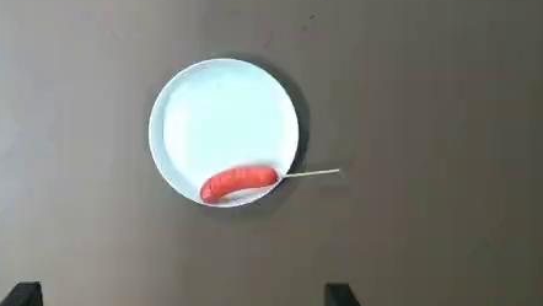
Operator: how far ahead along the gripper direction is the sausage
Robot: 41.9 cm
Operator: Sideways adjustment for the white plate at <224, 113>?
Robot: right: 2.1 cm
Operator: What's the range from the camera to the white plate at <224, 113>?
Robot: 59.7 cm
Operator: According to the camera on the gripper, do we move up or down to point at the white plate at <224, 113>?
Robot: up
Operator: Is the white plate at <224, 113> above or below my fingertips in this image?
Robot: above
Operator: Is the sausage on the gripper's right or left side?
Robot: right
